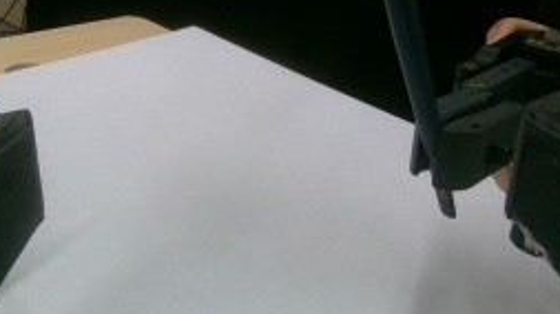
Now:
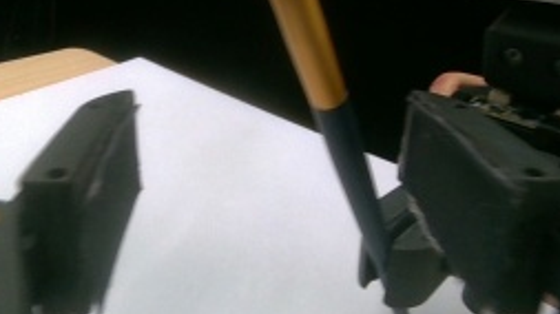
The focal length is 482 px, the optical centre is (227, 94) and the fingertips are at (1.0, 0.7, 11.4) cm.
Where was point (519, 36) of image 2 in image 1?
out of view
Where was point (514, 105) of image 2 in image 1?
out of view
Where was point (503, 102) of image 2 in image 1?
[558, 39]
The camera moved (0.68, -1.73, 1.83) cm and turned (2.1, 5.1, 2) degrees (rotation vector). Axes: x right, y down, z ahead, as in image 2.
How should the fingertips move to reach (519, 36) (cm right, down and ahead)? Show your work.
Match in image 1: out of view, so can't triangulate
Depth by eye ≈ 18.5 cm
Right of the camera = (x - centre x) × depth / focal length = (519 - 227) × 18.5 / 482 = 11.2 cm
Down from the camera = (y - centre y) × depth / focal length = (36 - 94) × 18.5 / 482 = -2.2 cm
Offset = (right, down, depth) - fingertips = (11.2, -2.2, 18.5) - (1.0, 0.7, 11.4) = (10.2, -2.9, 7.1) cm
Would the fingertips close on that exact spot? no
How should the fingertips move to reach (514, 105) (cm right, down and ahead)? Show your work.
Match in image 1: out of view, so can't triangulate
Depth by eye ≈ 20.2 cm
Right of the camera ≈ 12.2 cm
Down from the camera ≈ 0.4 cm
Offset = (right, down, depth) - fingertips = (12.2, 0.4, 20.2) - (1.0, 0.7, 11.4) = (11.2, -0.3, 8.8) cm
Would the fingertips close on that exact spot? no
